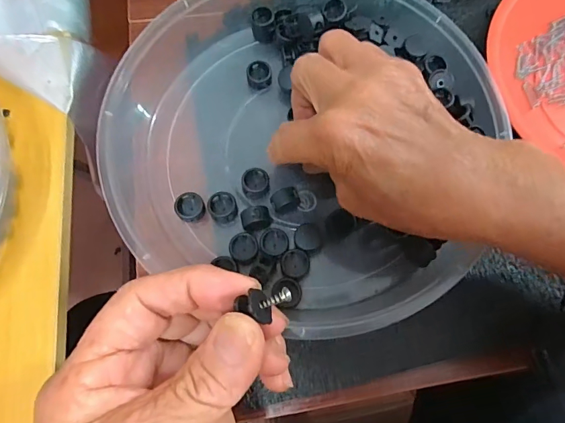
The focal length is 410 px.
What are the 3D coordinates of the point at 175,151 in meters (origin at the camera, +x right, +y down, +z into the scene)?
(-0.070, -0.040, 0.276)

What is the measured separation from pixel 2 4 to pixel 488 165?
0.356 m

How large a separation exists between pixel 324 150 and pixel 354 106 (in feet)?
0.074

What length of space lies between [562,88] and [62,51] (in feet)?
1.188

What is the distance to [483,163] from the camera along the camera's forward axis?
16.8cm

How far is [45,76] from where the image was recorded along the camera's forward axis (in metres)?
0.300

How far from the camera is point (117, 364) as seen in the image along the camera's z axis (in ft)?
0.490

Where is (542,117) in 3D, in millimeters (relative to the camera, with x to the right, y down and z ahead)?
(182, -66, 271)

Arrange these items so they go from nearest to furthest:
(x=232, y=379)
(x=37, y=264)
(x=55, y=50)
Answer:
(x=232, y=379), (x=37, y=264), (x=55, y=50)

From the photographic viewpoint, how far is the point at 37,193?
0.908ft

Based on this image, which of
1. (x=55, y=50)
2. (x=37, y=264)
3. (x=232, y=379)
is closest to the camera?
(x=232, y=379)

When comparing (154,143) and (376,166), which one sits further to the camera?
(154,143)

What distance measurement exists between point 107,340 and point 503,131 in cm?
23.1

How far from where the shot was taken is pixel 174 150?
276mm

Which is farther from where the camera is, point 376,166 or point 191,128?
point 191,128

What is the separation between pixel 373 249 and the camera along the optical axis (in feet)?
0.830

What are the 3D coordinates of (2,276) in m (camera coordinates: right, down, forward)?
(-0.167, 0.038, 0.262)

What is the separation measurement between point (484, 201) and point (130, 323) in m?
0.145

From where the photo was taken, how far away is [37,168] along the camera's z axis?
11.09 inches

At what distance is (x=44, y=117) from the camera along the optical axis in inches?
11.54

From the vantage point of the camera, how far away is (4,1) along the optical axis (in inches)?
12.48

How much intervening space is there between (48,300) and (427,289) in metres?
0.221
